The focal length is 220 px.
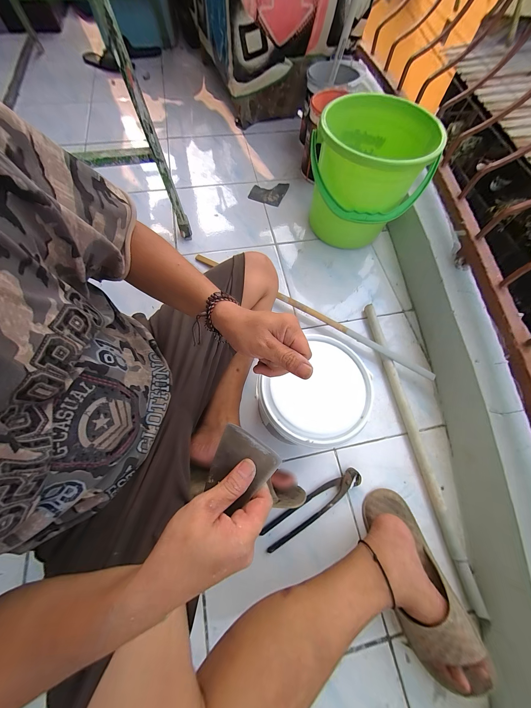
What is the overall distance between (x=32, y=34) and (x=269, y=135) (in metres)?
1.469

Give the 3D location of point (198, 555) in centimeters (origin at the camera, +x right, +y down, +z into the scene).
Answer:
(-5.2, 15.6, 17.5)

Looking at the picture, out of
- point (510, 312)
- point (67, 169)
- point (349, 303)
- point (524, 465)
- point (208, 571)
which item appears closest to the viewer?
point (208, 571)

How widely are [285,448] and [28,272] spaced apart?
46.7cm

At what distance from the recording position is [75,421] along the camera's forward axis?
234mm

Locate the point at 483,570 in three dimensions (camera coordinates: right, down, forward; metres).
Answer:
(0.392, 0.388, 0.403)

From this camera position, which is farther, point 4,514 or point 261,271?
point 261,271

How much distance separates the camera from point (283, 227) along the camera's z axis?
0.782 meters

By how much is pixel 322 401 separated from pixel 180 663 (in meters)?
0.342

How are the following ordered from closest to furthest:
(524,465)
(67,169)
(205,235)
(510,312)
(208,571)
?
(208,571) < (67,169) < (524,465) < (510,312) < (205,235)

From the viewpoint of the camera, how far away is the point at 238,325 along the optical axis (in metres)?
0.238

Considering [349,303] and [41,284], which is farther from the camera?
[349,303]

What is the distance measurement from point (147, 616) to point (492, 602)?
565mm

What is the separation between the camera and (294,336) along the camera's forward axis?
0.776ft

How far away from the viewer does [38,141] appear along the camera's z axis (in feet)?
0.610

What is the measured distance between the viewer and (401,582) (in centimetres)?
33.6

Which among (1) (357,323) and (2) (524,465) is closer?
(2) (524,465)

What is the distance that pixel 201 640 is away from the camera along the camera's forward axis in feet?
1.201

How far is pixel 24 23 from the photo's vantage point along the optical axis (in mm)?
1124

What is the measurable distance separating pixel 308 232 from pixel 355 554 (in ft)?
2.649

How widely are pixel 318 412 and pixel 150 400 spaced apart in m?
0.245

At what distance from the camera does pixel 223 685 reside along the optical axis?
24.8cm

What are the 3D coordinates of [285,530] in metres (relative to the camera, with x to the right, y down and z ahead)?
(0.038, 0.334, 0.425)
